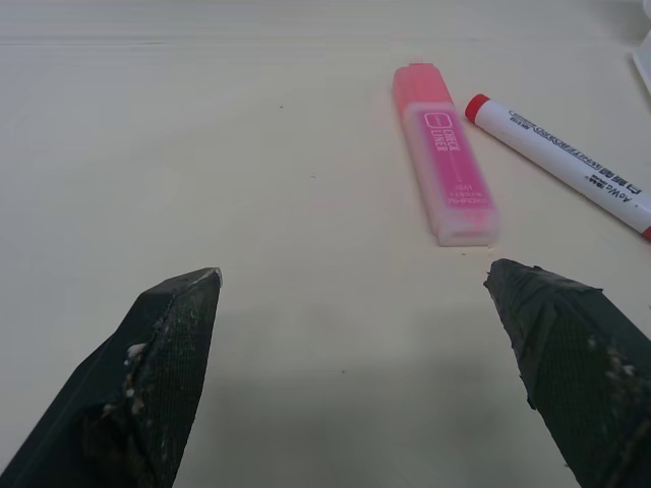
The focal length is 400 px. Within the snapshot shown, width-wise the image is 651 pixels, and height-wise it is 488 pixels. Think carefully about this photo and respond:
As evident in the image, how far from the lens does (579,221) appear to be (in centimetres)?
16.4

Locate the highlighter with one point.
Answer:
[445,166]

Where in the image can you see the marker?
[560, 162]

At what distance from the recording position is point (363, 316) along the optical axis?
0.441 ft

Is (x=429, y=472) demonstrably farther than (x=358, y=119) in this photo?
No

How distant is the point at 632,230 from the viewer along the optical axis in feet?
0.533

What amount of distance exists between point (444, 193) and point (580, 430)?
0.098m

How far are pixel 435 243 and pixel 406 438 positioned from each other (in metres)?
0.075

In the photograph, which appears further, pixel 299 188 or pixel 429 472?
pixel 299 188

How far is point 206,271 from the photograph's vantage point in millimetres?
96

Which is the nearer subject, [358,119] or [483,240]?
[483,240]

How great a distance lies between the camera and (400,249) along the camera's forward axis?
154mm

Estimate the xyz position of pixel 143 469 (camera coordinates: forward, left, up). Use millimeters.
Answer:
(63, 28, -35)

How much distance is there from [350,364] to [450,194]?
0.073m

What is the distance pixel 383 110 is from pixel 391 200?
6.4 centimetres

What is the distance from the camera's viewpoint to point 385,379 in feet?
0.391

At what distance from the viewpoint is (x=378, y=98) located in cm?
21.3

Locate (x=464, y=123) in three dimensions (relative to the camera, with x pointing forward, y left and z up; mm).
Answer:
(201, -70, 62)

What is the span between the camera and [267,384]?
11.6 centimetres
